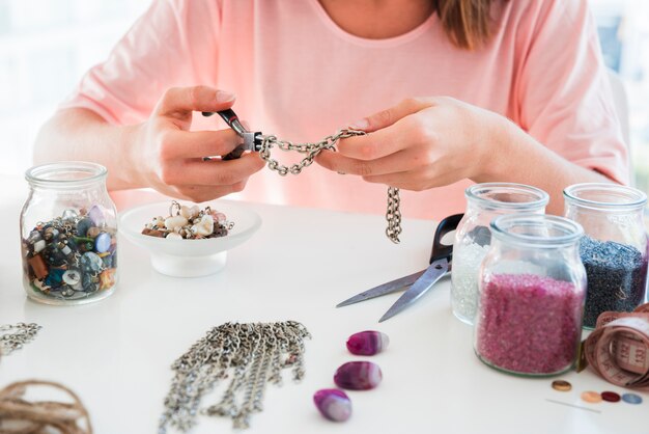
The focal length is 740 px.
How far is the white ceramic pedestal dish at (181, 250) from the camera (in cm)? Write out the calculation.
Edges: (119, 222), (261, 224)
Physical size parallel to the image plane ≈ 17.8 cm
Apparent size = √((261 − 119)² + (224 − 222)²) = 142 px
Distance from the camera = focal length × physical size ÷ apparent size = 740 × 17.8 ÷ 142 = 92.8 cm
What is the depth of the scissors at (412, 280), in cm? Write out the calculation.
Edges: (341, 307), (457, 213)
Physical size parallel to the image plane ≈ 18.3 cm
Apparent size = √((457 − 341)² + (307 − 213)²) = 149 px
Distance from the camera = focal length × physical size ÷ apparent size = 740 × 18.3 ÷ 149 = 90.9 cm
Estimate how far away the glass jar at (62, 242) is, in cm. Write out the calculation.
Edges: (68, 162), (68, 304)
Physical size parallel to the image plane ≈ 16.3 cm
Apparent size = 304 − 162 = 142 px
Distance from the camera = focal length × physical size ÷ apparent size = 740 × 16.3 ÷ 142 = 84.9 cm
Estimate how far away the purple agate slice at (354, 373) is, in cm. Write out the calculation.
Edges: (333, 376), (382, 376)
Physical size parallel to the image plane ≈ 4.6 cm
Apparent size = 382 − 333 = 49 px
Distance from the camera = focal length × physical size ÷ apparent size = 740 × 4.6 ÷ 49 = 69.5 cm
